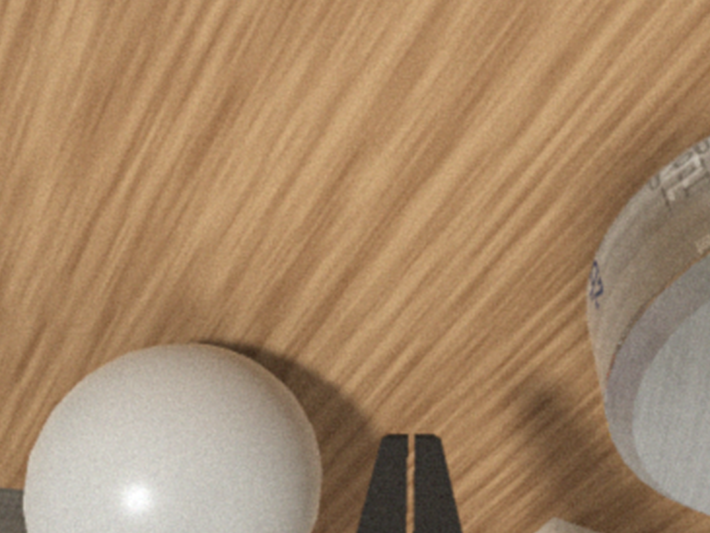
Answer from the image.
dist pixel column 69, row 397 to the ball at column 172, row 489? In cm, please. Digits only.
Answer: 3.1
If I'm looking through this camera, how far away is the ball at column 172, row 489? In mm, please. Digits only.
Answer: 144
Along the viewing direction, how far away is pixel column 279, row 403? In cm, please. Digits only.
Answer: 16.3
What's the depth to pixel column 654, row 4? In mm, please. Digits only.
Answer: 130
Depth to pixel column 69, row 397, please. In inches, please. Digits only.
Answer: 6.4
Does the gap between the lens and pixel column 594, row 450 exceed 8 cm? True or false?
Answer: True.
